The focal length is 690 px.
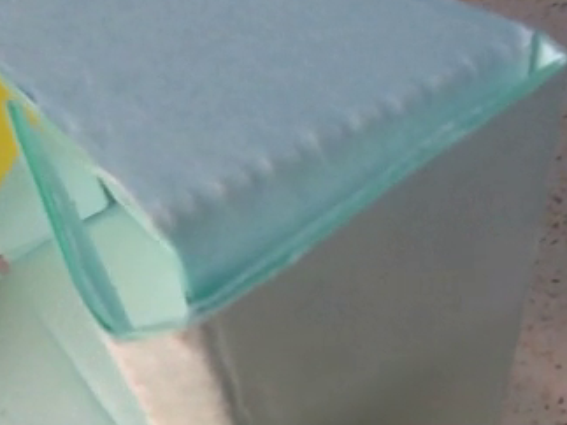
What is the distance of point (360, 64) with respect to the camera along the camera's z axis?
0.226 ft

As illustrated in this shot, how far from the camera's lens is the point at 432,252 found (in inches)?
2.77

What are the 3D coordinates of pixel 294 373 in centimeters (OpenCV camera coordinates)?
(0.1, 1.5, 6.4)

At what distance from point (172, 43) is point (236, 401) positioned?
0.125 feet

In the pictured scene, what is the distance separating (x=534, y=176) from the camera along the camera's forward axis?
7.7 cm

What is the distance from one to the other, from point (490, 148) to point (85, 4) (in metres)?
0.05

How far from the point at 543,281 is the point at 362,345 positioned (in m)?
0.18

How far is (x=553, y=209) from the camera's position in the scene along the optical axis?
0.24 m

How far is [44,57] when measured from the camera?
0.07 m

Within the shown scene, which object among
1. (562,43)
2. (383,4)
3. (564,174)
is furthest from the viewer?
(562,43)

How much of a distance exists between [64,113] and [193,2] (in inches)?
0.95

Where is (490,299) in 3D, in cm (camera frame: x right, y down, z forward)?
(2.5, 1.1, 8.3)

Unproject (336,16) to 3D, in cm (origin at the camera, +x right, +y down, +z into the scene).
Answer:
(0.6, -2.1, 7.7)

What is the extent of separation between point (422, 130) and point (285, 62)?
1.5 centimetres

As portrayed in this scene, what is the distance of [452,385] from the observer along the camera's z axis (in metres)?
0.09

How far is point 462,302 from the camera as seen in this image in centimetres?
7.9

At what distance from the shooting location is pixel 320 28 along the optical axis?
0.07m

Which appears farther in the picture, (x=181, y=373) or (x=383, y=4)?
(x=383, y=4)

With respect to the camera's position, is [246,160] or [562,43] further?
[562,43]

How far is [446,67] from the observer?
6.7 cm

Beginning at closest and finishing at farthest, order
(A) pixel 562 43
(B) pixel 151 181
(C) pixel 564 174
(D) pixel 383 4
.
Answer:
(B) pixel 151 181
(D) pixel 383 4
(C) pixel 564 174
(A) pixel 562 43

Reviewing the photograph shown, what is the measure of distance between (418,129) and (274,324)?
0.074ft
